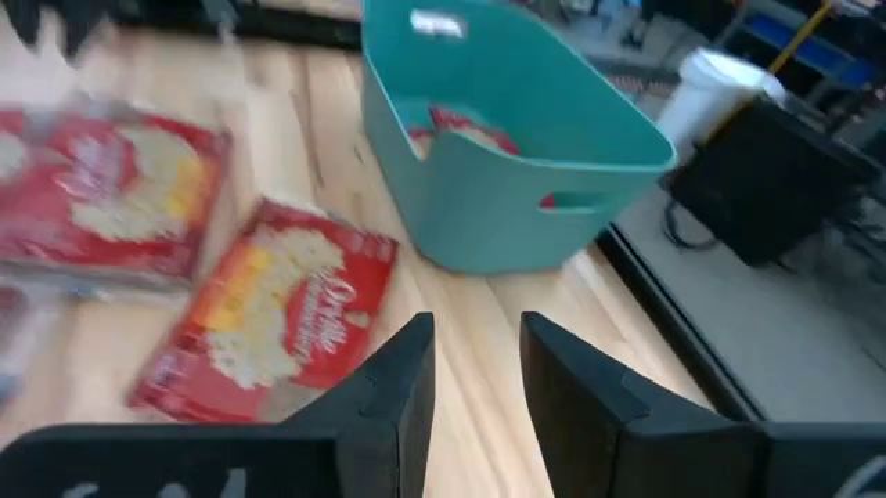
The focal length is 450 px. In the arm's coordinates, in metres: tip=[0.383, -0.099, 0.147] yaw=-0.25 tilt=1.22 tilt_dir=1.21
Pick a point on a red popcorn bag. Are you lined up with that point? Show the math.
Red popcorn bag: at (266, 343)
Spot straight below the gripper: below the image
Gap right in the image ≈ -0.070 m
Gap up in the image ≈ 0.080 m
Image right, in the arm's axes = (cos(yaw), sin(yaw)) = (cos(-0.25), sin(-0.25)) = (0.969, -0.247)
Image up, in the arm's axes = (-sin(yaw), cos(yaw)) = (0.247, 0.969)
Move = gap right × image right + gap up × image up = -0.070 × (0.969, -0.247) + 0.080 × (0.247, 0.969) = (-0.048, 0.095) m
Target = tip + move = (0.383, -0.099) + (-0.048, 0.095) = (0.335, -0.004) m
Distance to move = √((-0.048)² + 0.095²) = 0.106 m
Lined up (within 0.02 m)? 0.106 ≥ 0.02, so no
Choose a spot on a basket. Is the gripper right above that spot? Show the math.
Basket: at (485, 64)
Spot straight below the gripper: below the image
Gap right in the image ≈ 0.059 m
Gap up in the image ≈ 0.425 m
Image right, in the arm's axes = (cos(yaw), sin(yaw)) = (cos(-0.25), sin(-0.25)) = (0.969, -0.247)
Image up, in the arm's axes = (-sin(yaw), cos(yaw)) = (0.247, 0.969)
Move = gap right × image right + gap up × image up = 0.059 × (0.969, -0.247) + 0.425 × (0.247, 0.969) = (0.162, 0.397) m
Target = tip + move = (0.383, -0.099) + (0.162, 0.397) = (0.545, 0.298) m
Distance to move = √(0.162² + 0.397²) = 0.429 m
Lined up (within 0.02 m)? 0.429 ≥ 0.02, so no
